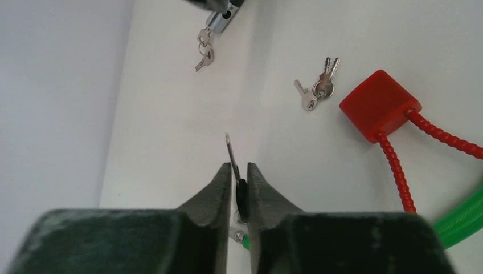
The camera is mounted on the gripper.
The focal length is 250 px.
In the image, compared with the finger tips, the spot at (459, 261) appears lower.
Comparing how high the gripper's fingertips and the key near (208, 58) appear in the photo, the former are lower.
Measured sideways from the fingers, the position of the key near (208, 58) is 1.6 inches left.
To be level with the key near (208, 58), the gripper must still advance 7.5 inches.
